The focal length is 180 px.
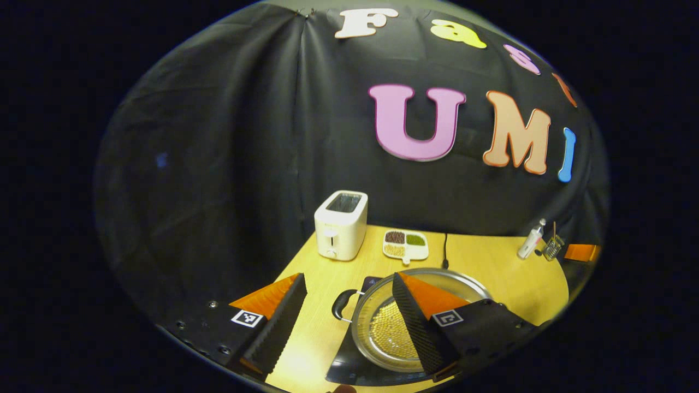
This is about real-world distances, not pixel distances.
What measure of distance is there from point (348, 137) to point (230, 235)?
1.795 feet

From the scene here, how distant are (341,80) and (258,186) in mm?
521

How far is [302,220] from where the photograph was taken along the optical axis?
2.481 feet

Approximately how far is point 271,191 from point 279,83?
1.567 feet

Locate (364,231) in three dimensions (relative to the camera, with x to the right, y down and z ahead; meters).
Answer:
(0.049, 0.124, 0.592)

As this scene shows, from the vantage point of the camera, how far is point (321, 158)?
24.98 inches

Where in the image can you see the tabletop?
(491, 273)

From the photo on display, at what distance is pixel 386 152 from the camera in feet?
1.833

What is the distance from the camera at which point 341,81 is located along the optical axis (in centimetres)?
48.5

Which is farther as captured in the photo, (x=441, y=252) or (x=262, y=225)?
(x=262, y=225)

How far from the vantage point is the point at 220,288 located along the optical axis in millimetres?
399

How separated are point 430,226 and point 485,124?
0.481 metres

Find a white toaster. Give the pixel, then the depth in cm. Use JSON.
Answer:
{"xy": [340, 225], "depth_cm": 45.1}

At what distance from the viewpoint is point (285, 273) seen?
0.439 m

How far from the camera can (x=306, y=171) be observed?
26.18 inches

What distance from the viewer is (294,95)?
540 mm

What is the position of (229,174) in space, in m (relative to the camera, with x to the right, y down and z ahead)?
(-0.357, -0.084, 0.423)

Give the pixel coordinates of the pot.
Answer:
(377, 333)

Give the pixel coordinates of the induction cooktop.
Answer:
(341,371)

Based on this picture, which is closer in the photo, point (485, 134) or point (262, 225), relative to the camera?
point (485, 134)

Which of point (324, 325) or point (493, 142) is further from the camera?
point (493, 142)
